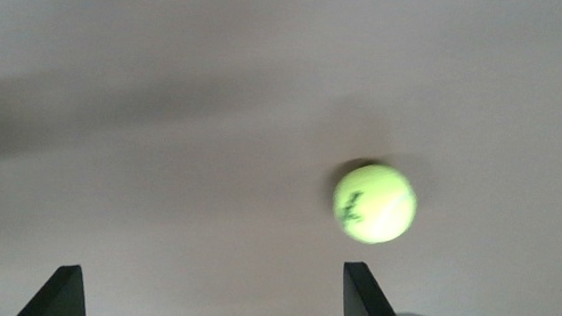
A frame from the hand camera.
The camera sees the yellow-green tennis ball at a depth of 373 millimeters.
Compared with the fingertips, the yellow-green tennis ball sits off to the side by 125 millimeters right.
